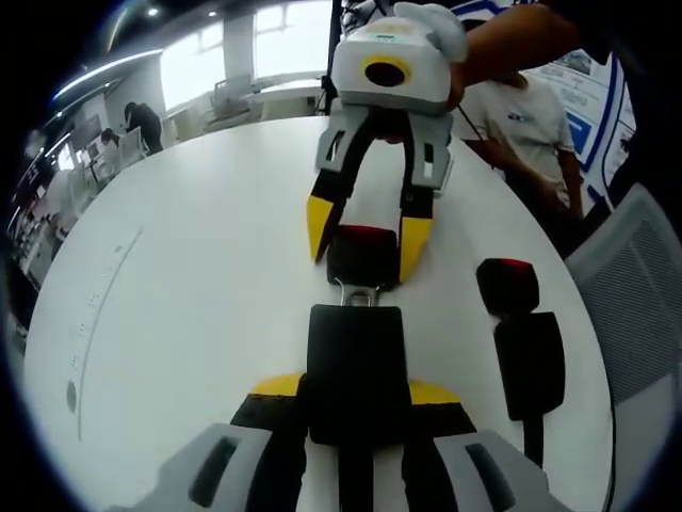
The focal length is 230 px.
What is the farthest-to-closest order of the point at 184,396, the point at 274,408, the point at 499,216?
1. the point at 499,216
2. the point at 184,396
3. the point at 274,408

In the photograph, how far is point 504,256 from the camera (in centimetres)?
19.5

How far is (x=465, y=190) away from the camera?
0.27m

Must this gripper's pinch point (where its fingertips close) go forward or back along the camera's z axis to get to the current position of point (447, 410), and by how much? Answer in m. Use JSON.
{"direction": "back", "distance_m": 0.043}

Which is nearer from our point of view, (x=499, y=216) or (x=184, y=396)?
(x=184, y=396)

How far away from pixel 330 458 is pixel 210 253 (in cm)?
19.3

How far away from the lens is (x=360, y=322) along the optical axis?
112 millimetres

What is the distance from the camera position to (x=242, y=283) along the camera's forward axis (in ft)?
0.54

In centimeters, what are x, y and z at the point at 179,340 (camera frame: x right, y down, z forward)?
(-12.8, 5.3, 12.8)

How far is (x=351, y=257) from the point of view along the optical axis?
15.9 centimetres

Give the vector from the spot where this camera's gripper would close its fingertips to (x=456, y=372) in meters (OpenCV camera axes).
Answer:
(0.067, 0.009, 0.010)

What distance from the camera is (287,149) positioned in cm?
33.8

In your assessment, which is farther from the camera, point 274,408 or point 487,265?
point 487,265

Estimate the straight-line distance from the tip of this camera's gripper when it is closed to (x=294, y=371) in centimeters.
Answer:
3.9

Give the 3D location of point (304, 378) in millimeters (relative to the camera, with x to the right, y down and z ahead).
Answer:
(-22, 52, 98)

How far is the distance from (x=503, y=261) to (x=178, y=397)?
26.2 centimetres

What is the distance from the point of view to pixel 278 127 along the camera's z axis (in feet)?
1.46

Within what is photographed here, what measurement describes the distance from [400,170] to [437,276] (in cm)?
19.0

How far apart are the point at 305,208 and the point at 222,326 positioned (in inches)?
5.61

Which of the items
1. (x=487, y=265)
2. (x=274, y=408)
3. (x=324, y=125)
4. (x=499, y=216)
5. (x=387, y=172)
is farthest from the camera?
(x=324, y=125)

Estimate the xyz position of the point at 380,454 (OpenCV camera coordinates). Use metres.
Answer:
(0.017, 0.102, 0.093)

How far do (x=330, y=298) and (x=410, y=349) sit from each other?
66 mm

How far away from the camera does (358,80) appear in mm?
116

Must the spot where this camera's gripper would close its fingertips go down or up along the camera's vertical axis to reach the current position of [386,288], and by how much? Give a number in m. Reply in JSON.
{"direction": "up", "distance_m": 0.045}

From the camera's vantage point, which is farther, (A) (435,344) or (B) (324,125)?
(B) (324,125)

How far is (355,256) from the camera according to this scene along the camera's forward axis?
15.9cm

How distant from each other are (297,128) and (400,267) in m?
0.45
